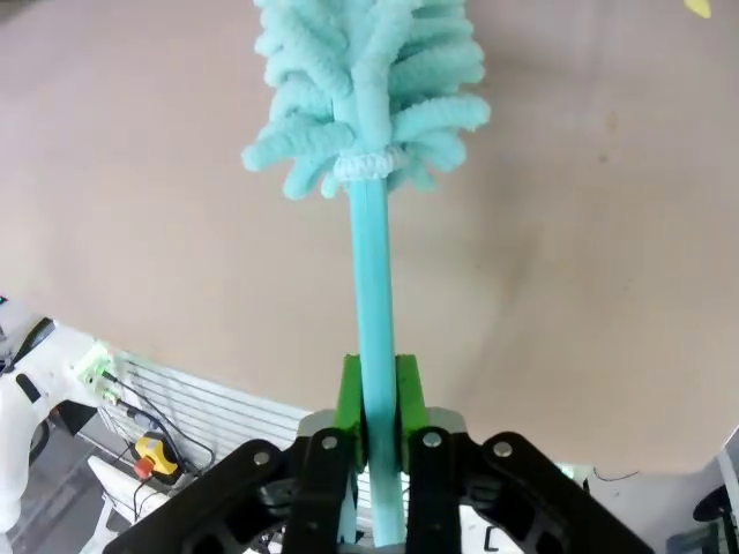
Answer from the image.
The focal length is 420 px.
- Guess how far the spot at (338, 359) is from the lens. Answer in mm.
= 340
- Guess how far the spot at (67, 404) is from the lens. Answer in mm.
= 1645
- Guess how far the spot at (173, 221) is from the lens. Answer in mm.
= 322
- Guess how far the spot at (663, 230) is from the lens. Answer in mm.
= 214
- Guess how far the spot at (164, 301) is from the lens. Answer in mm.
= 374
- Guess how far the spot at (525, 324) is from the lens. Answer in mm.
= 275
